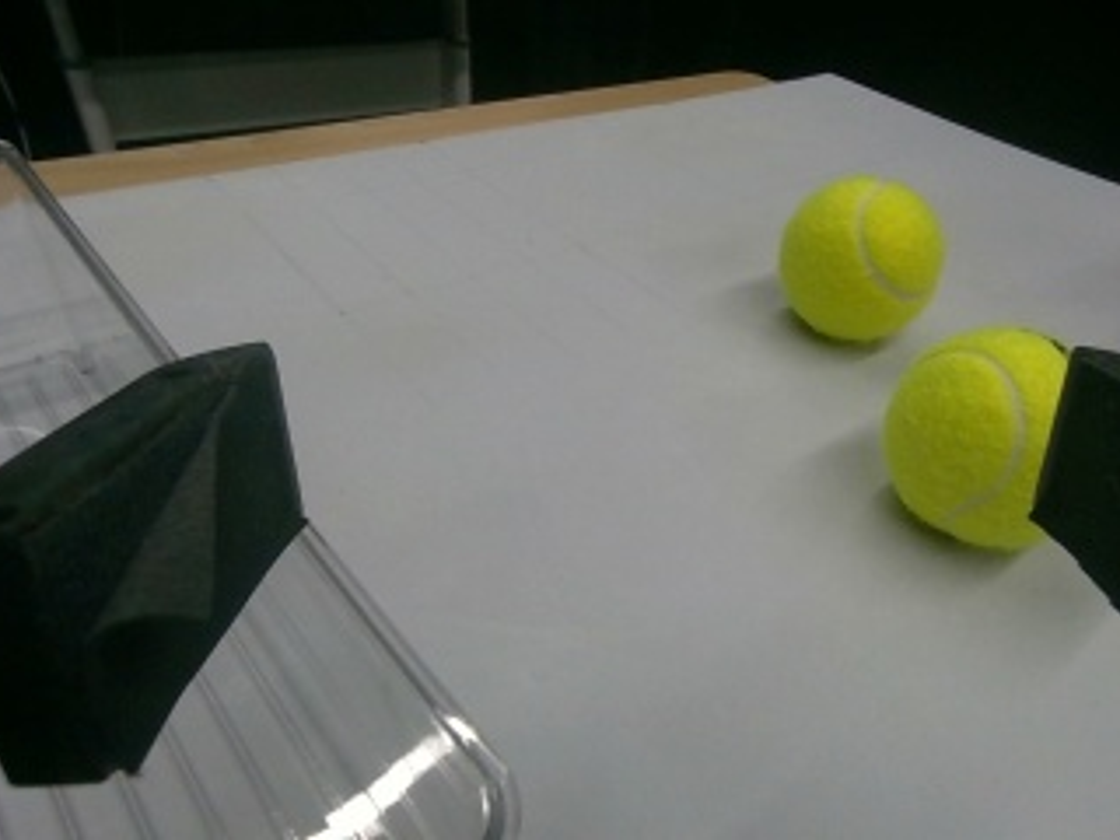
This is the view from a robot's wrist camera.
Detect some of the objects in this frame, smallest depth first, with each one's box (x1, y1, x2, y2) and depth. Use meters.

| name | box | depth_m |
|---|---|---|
| yellow tennis ball | [882, 326, 1068, 553] | 0.208 |
| yellow tennis ball | [777, 175, 945, 343] | 0.290 |

